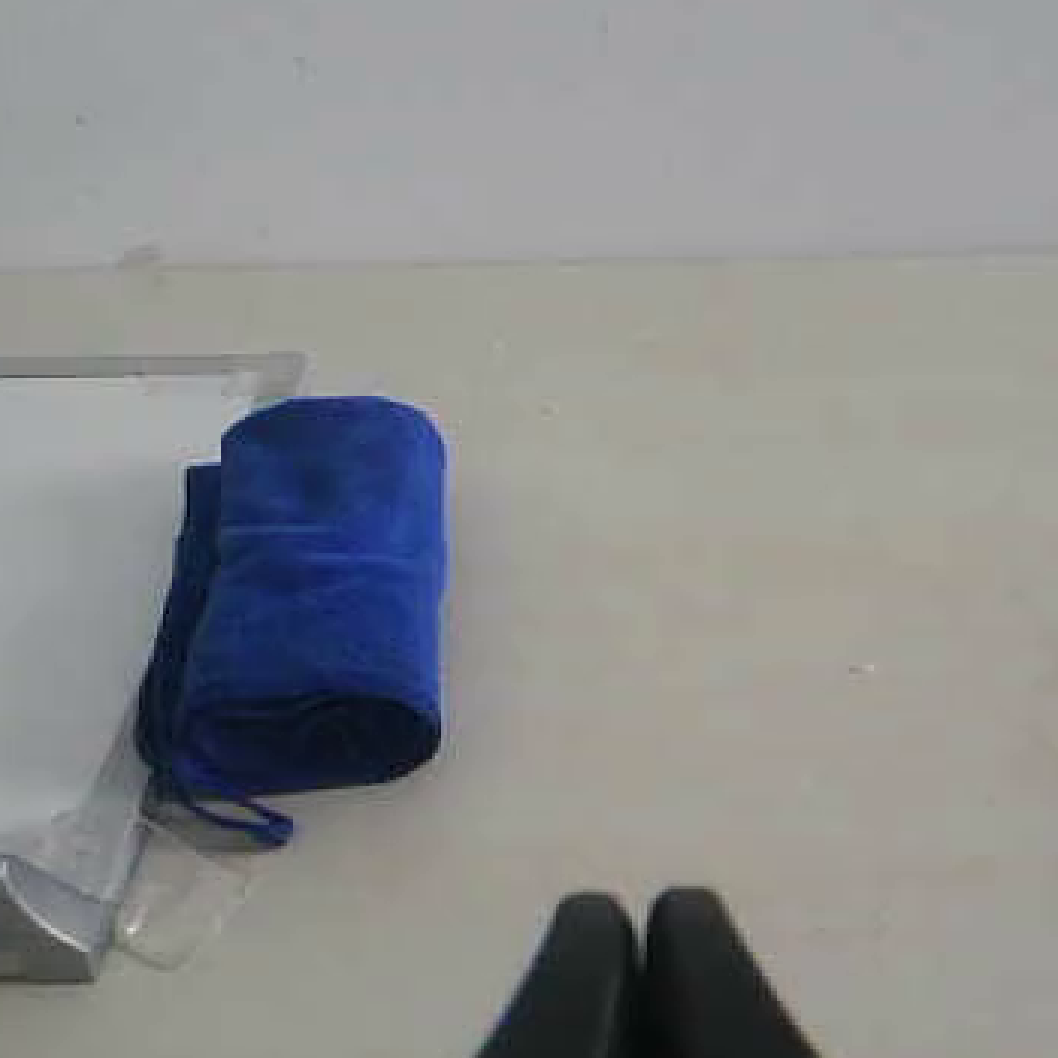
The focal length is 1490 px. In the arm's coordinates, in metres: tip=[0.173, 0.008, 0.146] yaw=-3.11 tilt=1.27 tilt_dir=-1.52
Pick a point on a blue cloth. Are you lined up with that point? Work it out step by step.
Blue cloth: at (312, 584)
Going straight down, the gripper lands: below the picture
Offset right in the picture: about -0.095 m
Offset up in the picture: about 0.246 m
Picture right, in the arm's axes = (cos(yaw), sin(yaw)) = (cos(-3.11), sin(-3.11)) = (-1.000, -0.032)
Picture up, in the arm's axes = (-sin(yaw), cos(yaw)) = (0.032, -1.000)
Move = offset right * picture right + offset up * picture up = -0.095 * (-1.000, -0.032) + 0.246 * (0.032, -1.000) = (0.103, -0.243) m
Goal = tip + move = (0.173, 0.008) + (0.103, -0.243) = (0.276, -0.235) m
Length of the move = sqrt(0.103^2 + (-0.243)^2) = 0.264 m
Lined up (within 0.02 m)? 0.264 >= 0.02, so no
